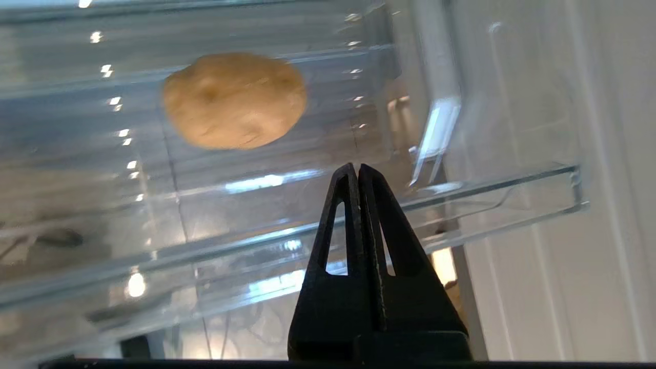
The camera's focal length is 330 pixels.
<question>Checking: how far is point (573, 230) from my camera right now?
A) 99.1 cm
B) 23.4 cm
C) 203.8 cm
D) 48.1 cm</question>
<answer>B) 23.4 cm</answer>
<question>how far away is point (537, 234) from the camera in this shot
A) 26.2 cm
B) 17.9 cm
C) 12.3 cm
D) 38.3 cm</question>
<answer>A) 26.2 cm</answer>
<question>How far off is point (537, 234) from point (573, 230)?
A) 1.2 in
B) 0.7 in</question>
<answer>A) 1.2 in</answer>
